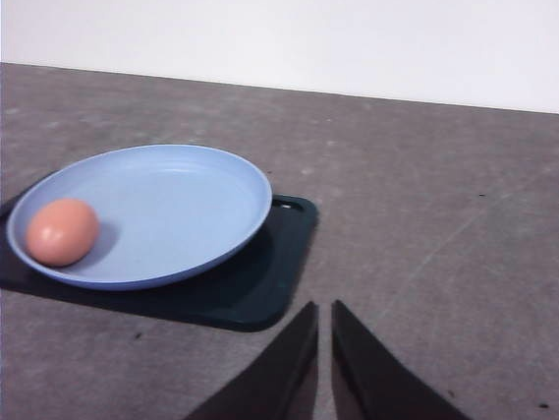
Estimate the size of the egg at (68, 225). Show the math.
True span ≈ 5.1 cm
Edge pixels: (35, 259), (88, 206)
Apparent span = √((88 − 35)² + (259 − 206)²) = 75 px
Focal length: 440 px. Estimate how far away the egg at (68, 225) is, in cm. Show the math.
Distance from the camera = focal length × true span / apparent span = 440 × 5.1 / 75 = 29.9 cm
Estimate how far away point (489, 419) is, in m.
0.250
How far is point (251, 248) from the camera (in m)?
0.362
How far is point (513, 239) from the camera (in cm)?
40.2
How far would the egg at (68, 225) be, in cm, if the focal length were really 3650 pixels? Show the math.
Distance from the camera = focal length × true span / apparent span = 3650 × 5.1 / 75 = 248.2 cm
